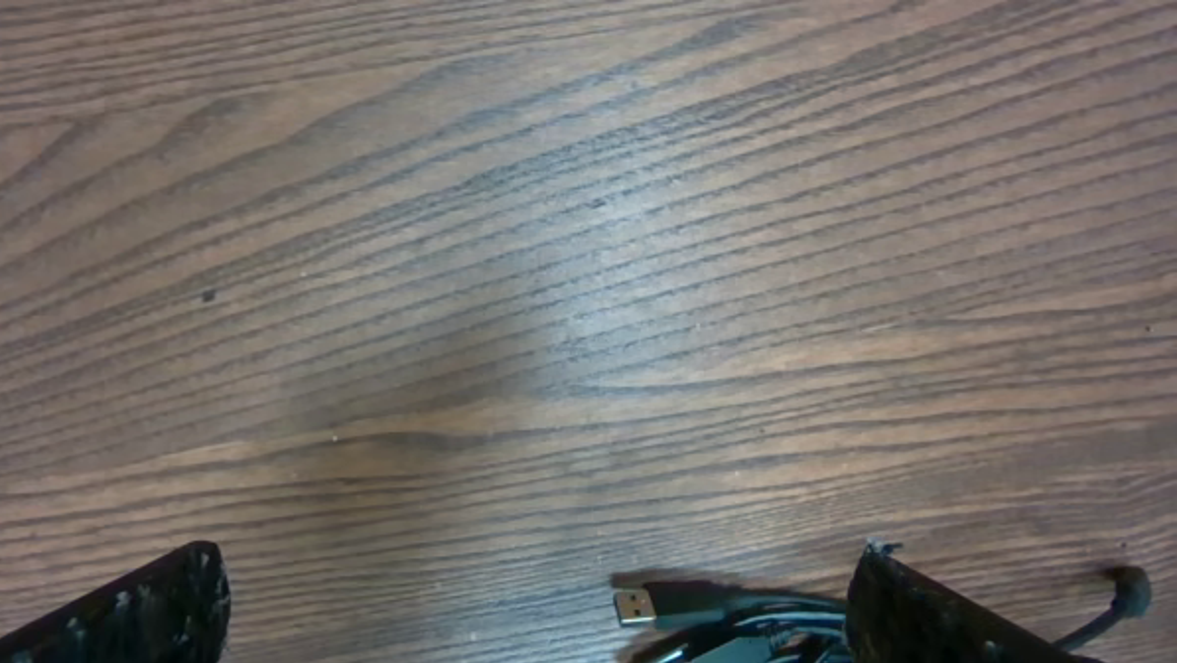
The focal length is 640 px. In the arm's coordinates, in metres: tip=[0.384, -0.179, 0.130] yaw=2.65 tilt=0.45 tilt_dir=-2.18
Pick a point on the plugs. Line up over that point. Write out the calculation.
Plugs: at (655, 604)
Spot straight below the gripper: (524, 445)
Offset right in the image ≈ 0.048 m
Offset up in the image ≈ -0.058 m
Image right, in the arm's axes = (cos(yaw), sin(yaw)) = (cos(2.65), sin(2.65)) = (-0.882, 0.472)
Image up, in the arm's axes = (-sin(yaw), cos(yaw)) = (-0.472, -0.882)
Move = offset right × image right + offset up × image up = 0.048 × (-0.882, 0.472) + (-0.058) × (-0.472, -0.882) = (-0.015, 0.074) m
Target = tip + move = (0.384, -0.179) + (-0.015, 0.074) = (0.369, -0.105) m
Distance to move = √((-0.015)² + 0.074²) = 0.076 m
Lined up before the move (within 0.02 m)? 0.076 ≥ 0.02, so no
